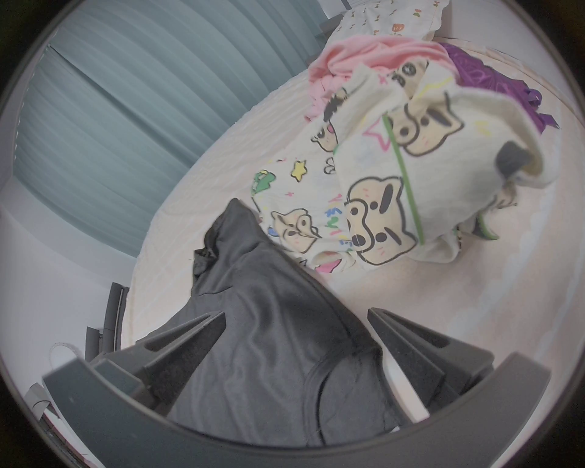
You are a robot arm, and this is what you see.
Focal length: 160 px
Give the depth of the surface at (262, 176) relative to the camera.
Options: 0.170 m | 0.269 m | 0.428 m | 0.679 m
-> 0.170 m
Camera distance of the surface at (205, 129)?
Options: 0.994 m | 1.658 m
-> 0.994 m
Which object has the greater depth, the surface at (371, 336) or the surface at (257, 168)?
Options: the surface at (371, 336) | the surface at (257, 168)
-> the surface at (257, 168)
